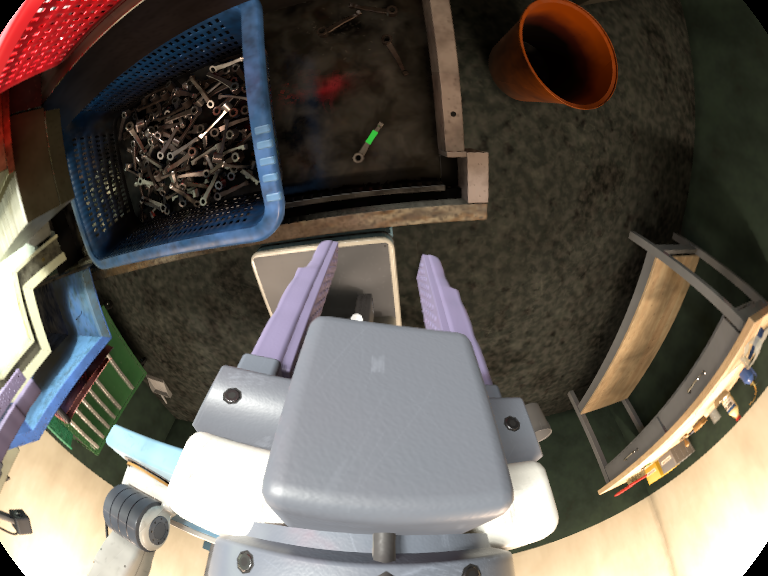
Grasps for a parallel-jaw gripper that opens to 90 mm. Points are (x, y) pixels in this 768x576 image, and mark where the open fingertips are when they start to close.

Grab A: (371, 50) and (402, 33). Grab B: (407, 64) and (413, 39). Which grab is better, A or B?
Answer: A

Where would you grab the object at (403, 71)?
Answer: [[388, 31], [397, 82]]

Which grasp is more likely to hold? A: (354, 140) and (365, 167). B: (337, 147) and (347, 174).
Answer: A

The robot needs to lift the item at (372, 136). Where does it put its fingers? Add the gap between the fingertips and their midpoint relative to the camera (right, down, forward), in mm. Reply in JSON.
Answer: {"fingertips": [[354, 164], [385, 118]], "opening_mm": 87, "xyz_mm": [-22, -223, 382]}

